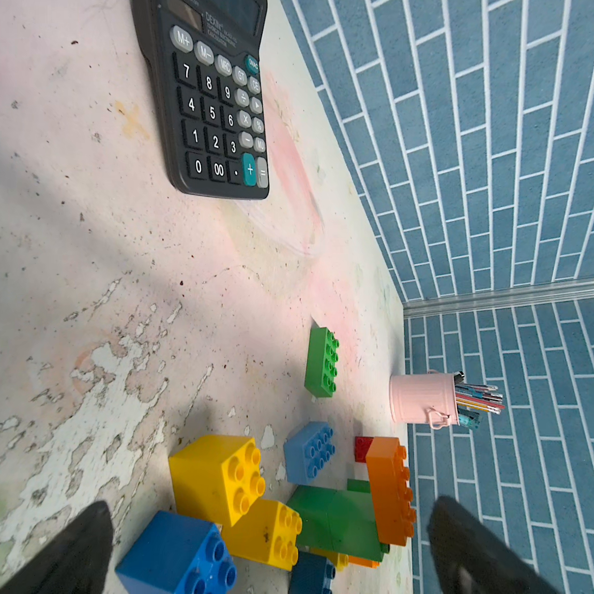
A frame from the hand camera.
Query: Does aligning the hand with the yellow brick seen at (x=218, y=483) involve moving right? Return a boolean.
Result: false
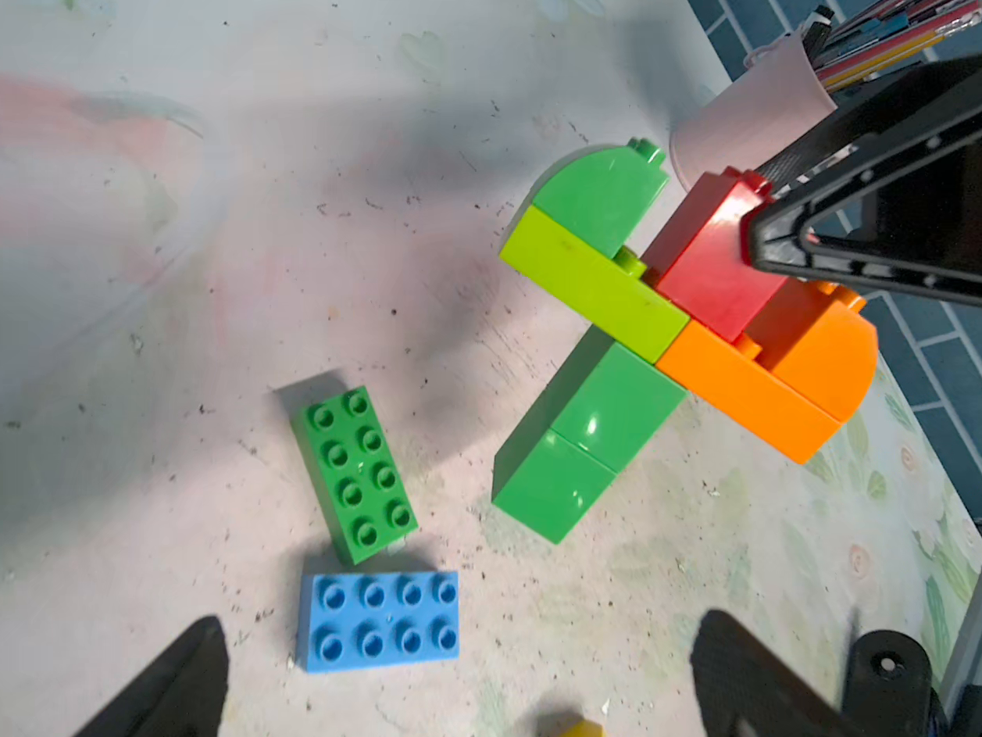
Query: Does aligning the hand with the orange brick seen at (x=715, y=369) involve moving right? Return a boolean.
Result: true
